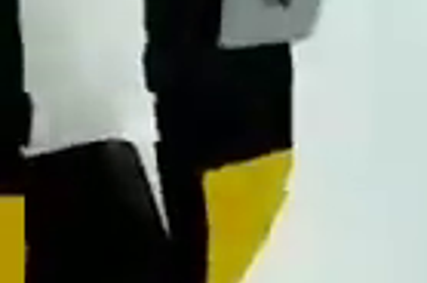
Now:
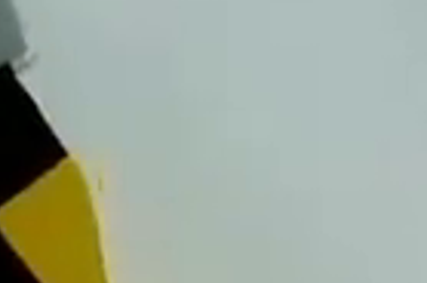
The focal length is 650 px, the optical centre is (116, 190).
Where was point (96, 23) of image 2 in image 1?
hidden
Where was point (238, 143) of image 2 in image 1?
[352, 181]
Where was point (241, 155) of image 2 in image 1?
[353, 194]
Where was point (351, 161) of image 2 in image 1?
out of view
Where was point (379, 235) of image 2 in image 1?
out of view
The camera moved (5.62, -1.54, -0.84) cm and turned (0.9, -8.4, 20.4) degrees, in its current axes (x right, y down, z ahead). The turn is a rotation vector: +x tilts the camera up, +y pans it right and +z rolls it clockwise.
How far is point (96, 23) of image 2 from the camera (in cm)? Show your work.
In image 1: hidden, so can't triangulate
Depth by eye ≈ 21.3 cm
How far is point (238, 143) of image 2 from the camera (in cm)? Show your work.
In image 1: (352, 181)
Lens distortion: too large to triangulate
Depth by eye ≈ 17.9 cm
